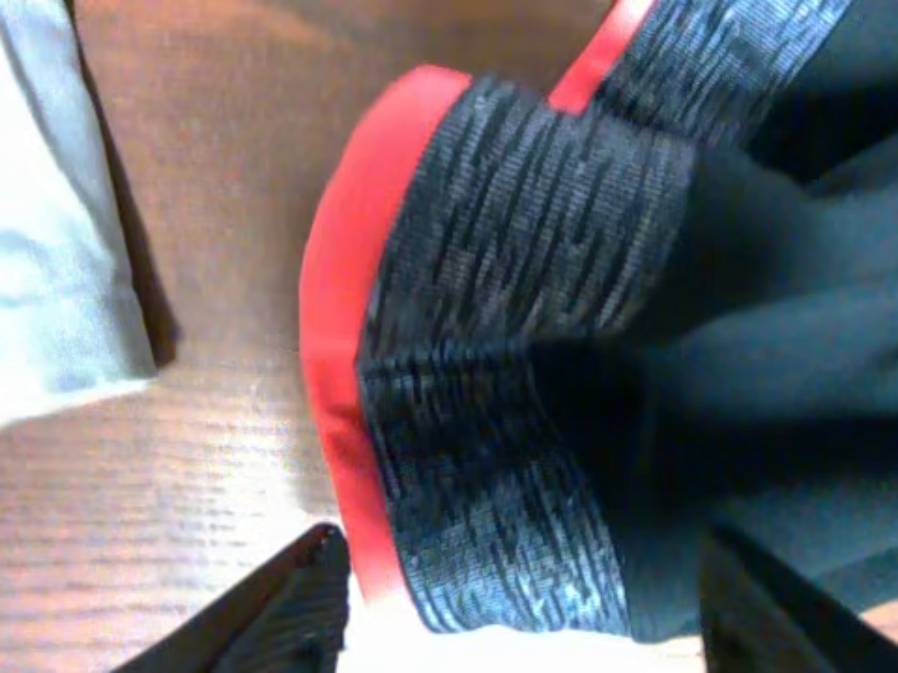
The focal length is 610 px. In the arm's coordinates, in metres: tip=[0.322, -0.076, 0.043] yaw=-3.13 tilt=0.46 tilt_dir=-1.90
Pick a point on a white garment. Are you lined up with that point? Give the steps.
White garment: pixel (28, 346)
Spot straight below the gripper: (491, 521)
Gap right in the picture ≈ -0.087 m
Gap up in the picture ≈ 0.031 m
Picture right, in the arm's axes = (cos(yaw), sin(yaw)) = (cos(-3.13), sin(-3.13)) = (-1.000, -0.012)
Picture up, in the arm's axes = (-sin(yaw), cos(yaw)) = (0.012, -1.000)
Move = gap right × picture right + gap up × picture up = -0.087 × (-1.000, -0.012) + 0.031 × (0.012, -1.000) = (0.087, -0.030) m
New position = tip + move = (0.322, -0.076) + (0.087, -0.030) = (0.409, -0.106) m
Length of the move = √(0.087² + (-0.030)²) = 0.092 m
Lined up (within 0.02 m)? 0.092 ≥ 0.02, so no
